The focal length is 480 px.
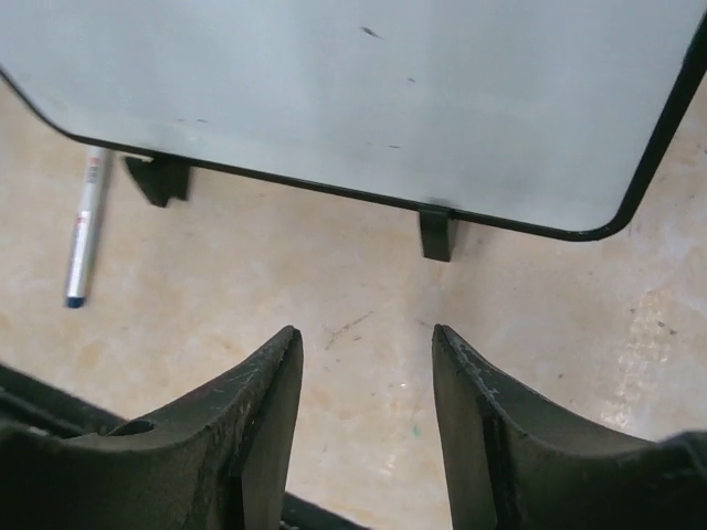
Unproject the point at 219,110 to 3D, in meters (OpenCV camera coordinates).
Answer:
(-0.056, -0.065, 0.205)

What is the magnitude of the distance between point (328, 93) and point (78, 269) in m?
0.211

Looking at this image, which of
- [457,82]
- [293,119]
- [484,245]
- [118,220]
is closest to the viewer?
[457,82]

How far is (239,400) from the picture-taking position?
0.085 metres

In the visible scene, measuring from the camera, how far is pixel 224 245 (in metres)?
0.269

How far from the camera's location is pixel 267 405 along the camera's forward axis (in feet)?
0.315

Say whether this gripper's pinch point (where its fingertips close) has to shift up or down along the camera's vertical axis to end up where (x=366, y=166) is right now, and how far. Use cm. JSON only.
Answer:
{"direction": "up", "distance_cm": 6.2}

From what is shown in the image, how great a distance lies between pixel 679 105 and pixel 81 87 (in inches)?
9.63

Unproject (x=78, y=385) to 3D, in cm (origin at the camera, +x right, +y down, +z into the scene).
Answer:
(-17.1, 7.5, 30.4)

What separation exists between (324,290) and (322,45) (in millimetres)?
127

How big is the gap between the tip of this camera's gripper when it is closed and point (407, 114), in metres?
0.077

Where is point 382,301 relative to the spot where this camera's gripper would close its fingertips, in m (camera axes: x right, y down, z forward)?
(0.010, -0.003, 0.091)

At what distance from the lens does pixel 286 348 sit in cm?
11.6

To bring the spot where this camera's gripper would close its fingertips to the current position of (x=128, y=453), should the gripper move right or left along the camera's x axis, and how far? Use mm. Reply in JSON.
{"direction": "left", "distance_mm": 25}

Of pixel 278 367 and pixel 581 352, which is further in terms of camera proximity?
pixel 581 352

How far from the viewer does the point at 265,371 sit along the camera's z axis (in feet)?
0.327

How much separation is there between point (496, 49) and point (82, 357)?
0.965ft

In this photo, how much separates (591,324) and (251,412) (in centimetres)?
17.5

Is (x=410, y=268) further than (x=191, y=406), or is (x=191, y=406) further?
(x=410, y=268)

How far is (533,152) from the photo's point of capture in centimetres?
15.7

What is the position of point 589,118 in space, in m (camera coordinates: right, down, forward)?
(0.070, -0.044, 0.138)

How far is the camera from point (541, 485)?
0.050 metres

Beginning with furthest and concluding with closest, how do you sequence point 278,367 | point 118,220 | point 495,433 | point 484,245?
1. point 118,220
2. point 484,245
3. point 278,367
4. point 495,433

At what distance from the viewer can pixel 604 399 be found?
20.6cm

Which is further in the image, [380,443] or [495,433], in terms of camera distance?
[380,443]

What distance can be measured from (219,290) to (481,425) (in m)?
0.215

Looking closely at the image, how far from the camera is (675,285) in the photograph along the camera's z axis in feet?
0.646
